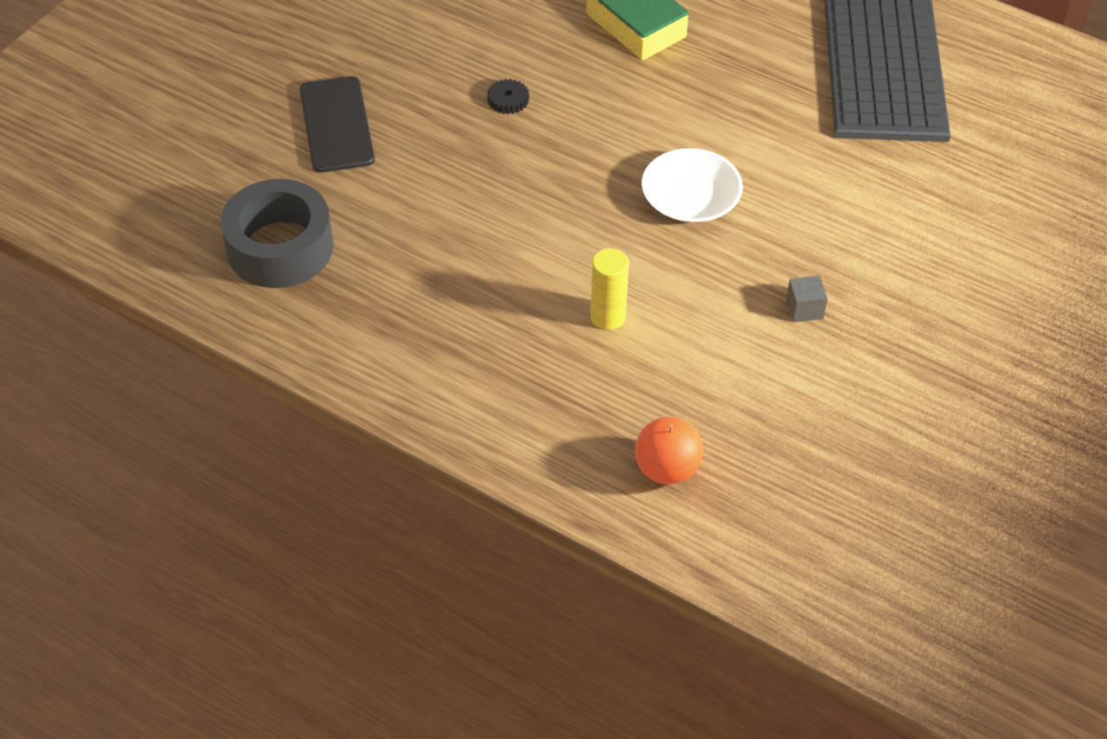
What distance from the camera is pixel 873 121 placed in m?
1.947

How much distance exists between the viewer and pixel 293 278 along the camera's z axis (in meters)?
1.805

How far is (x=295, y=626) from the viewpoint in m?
2.337

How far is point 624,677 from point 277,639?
0.475 m

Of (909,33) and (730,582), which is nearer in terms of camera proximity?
(730,582)

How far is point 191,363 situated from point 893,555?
1.345 meters

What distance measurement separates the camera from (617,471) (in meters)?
1.669

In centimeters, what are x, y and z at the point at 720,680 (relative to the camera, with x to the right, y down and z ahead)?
(22.4, 41.7, 228.9)

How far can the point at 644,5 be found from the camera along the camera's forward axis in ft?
6.669

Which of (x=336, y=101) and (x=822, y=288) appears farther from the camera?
(x=336, y=101)

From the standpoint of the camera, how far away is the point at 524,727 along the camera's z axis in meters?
2.245

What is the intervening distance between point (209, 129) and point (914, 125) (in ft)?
2.642

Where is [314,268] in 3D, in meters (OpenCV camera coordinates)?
(-0.254, -0.107, 1.814)

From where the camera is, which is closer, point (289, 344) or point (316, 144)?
point (289, 344)

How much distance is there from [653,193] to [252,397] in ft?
3.028

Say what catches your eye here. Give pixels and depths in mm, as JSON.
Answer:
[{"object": "bowl", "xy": [692, 185], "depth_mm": 1901}, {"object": "phone", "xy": [336, 124], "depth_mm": 1953}]

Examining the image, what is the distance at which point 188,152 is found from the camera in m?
1.935

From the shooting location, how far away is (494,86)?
198.7cm
